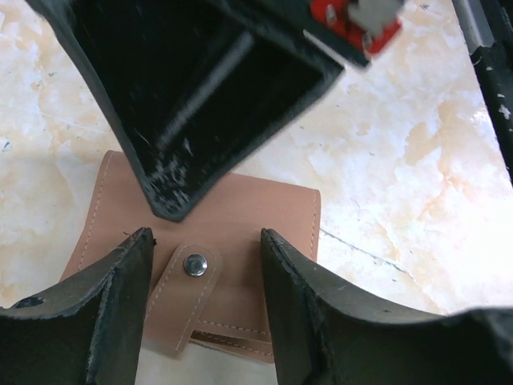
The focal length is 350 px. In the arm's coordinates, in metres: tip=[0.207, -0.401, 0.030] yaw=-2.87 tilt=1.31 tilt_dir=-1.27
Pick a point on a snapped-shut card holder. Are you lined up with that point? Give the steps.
Snapped-shut card holder: pixel (206, 309)
Spot straight below the gripper: (206, 240)
Gap right in the picture ≈ 0.000 m
Gap up in the picture ≈ -0.029 m
Picture right, in the arm's axes = (cos(yaw), sin(yaw)) = (cos(-2.87), sin(-2.87)) = (-0.963, -0.268)
Picture up, in the arm's axes = (-sin(yaw), cos(yaw)) = (0.268, -0.963)
Move = gap right × picture right + gap up × picture up = 0.000 × (-0.963, -0.268) + (-0.029) × (0.268, -0.963) = (-0.008, 0.028) m
Target = tip + move = (0.207, -0.401) + (-0.008, 0.028) = (0.199, -0.373) m
Distance to move = √((-0.008)² + 0.028²) = 0.029 m
Lined up (within 0.02 m)? 0.029 ≥ 0.02, so no
